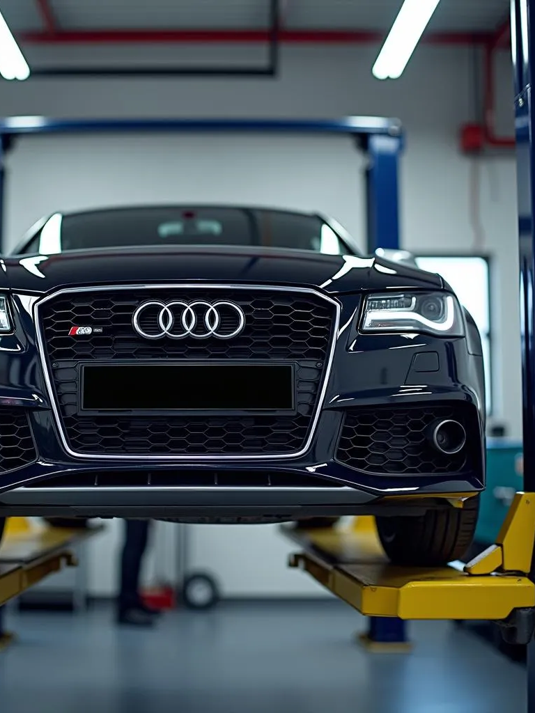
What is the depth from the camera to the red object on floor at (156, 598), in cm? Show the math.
Edge pixels: (142, 597), (176, 597)
Actual size across the line of sight ≈ 30.0 cm
Apparent size = 176 − 142 = 34 px
Focal length ≈ 850 px
Distance = focal length × actual size ÷ apparent size = 850 × 30.0 ÷ 34 = 750.0 cm
